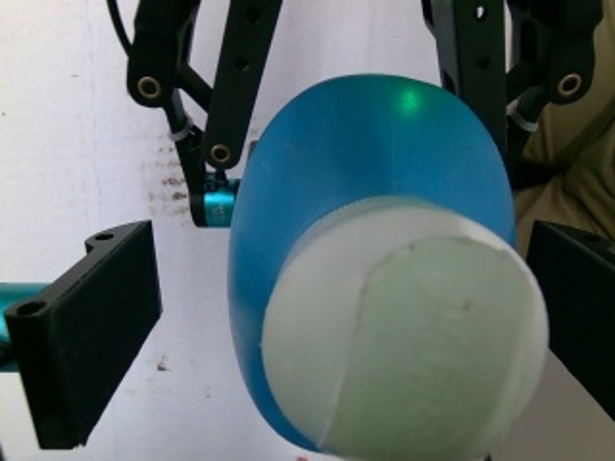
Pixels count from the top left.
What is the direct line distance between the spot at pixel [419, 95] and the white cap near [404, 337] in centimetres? The segment joining the spot at pixel [419, 95] and the white cap near [404, 337] has a length of 5.0 centimeters.
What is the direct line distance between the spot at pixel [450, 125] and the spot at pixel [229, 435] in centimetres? The segment joining the spot at pixel [450, 125] and the spot at pixel [229, 435] has a length of 32.4 centimeters.
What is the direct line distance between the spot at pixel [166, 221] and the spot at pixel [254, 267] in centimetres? The segment joining the spot at pixel [166, 221] and the spot at pixel [254, 267] has a length of 24.9 centimeters.
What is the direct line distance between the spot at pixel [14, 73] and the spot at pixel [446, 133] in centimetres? The segment joining the spot at pixel [14, 73] and the spot at pixel [446, 133] has a length of 33.7 centimeters.
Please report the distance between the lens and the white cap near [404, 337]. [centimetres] In camera coordinates, the white cap near [404, 337] has a depth of 5.3 centimeters.
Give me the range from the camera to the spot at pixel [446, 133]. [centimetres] The camera sees the spot at pixel [446, 133] at a depth of 8.1 centimeters.
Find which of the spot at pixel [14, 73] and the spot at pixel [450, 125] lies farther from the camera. Measured from the camera, the farther of the spot at pixel [14, 73] and the spot at pixel [450, 125] is the spot at pixel [14, 73].
